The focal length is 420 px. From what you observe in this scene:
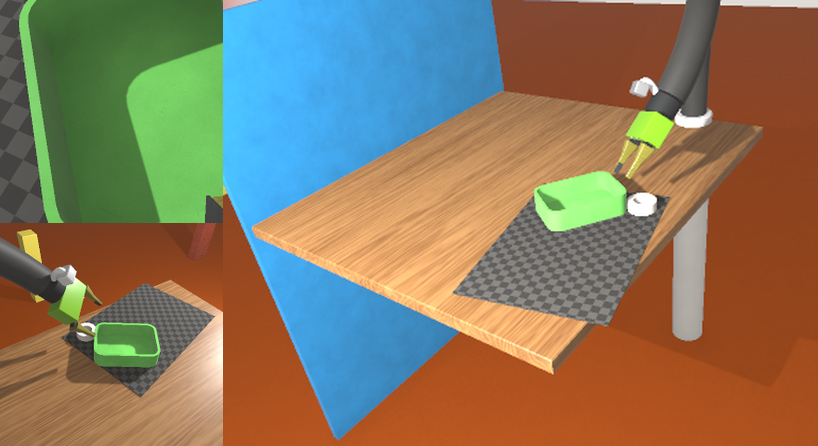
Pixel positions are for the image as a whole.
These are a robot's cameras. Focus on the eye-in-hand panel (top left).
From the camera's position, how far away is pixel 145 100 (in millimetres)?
245

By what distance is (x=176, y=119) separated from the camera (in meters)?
0.23

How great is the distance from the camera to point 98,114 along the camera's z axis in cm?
24.8

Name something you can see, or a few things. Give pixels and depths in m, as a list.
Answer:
- tray (165, 103): 0.241 m

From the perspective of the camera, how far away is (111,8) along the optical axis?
277 mm

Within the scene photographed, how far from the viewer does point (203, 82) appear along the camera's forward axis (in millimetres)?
241

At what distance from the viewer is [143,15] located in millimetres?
277

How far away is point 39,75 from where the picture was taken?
0.23 m
